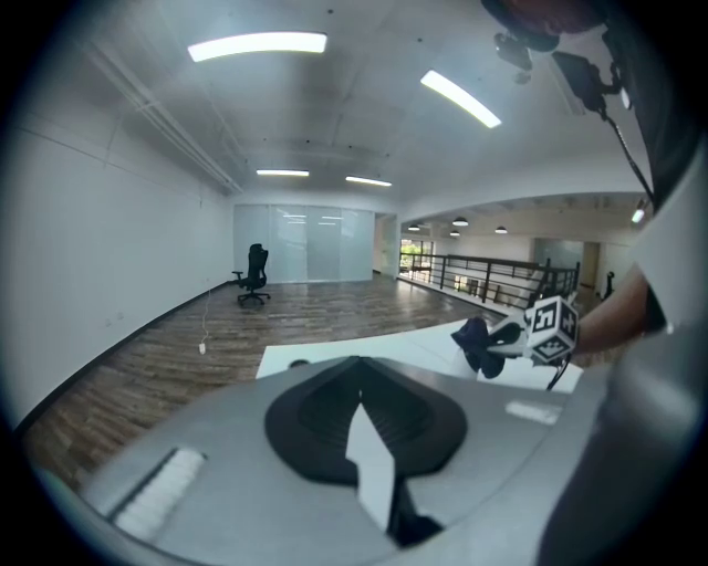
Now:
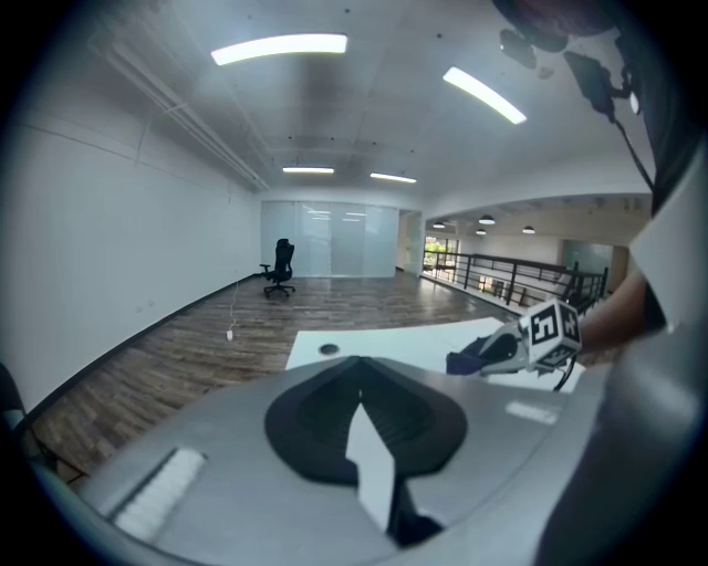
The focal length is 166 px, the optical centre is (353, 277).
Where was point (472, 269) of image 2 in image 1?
[448, 269]
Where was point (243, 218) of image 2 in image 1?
[215, 222]
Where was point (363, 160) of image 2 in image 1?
[338, 163]
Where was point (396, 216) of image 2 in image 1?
[372, 219]
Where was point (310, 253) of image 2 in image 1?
[285, 258]
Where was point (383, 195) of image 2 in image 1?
[358, 198]
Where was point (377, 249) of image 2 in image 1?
[354, 252]
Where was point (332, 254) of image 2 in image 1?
[308, 259]
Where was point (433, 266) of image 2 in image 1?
[409, 268]
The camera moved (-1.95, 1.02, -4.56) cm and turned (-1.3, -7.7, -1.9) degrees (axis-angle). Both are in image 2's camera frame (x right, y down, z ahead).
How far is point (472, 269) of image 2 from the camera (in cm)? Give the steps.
In image 1: (448, 269)
Lens distortion: too large to triangulate
Depth by eye ≈ 385.7 cm
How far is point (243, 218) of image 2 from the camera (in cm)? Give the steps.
In image 1: (215, 222)
Lens distortion: too large to triangulate
Depth by eye ≈ 346.8 cm
